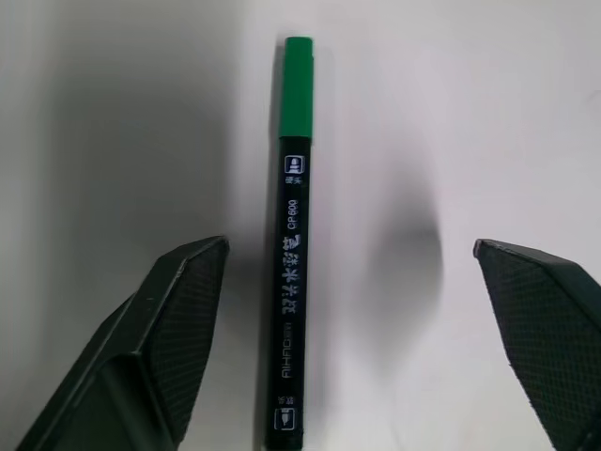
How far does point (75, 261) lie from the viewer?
0.099 meters

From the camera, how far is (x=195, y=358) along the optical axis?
0.078m

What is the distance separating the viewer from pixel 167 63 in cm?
11.2

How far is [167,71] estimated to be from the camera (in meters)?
0.112

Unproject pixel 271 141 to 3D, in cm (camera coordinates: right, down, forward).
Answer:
(-0.7, -2.6, 11.4)

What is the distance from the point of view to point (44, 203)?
0.100m

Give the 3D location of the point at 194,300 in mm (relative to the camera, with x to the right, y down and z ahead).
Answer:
(-21, 16, 77)

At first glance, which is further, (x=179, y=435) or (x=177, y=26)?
(x=177, y=26)

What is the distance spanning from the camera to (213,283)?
0.285 feet

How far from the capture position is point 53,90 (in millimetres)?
106

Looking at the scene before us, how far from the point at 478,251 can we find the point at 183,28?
0.358 ft

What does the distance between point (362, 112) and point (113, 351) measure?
0.099m

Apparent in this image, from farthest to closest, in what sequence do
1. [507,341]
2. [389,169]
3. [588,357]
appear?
[389,169]
[507,341]
[588,357]

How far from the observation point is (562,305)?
67mm

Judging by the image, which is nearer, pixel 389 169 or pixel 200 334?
pixel 200 334

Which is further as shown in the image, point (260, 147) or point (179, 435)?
point (260, 147)

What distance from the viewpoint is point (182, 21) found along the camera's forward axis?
4.54 inches

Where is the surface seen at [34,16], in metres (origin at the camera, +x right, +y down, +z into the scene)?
(-0.077, -0.062, 0.108)

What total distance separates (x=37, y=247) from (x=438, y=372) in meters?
0.118

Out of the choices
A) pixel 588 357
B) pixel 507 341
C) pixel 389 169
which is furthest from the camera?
pixel 389 169

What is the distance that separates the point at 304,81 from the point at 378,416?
10.1 cm

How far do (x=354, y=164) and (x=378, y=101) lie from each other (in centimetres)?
2.5

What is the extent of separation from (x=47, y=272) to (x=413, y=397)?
10.7 cm
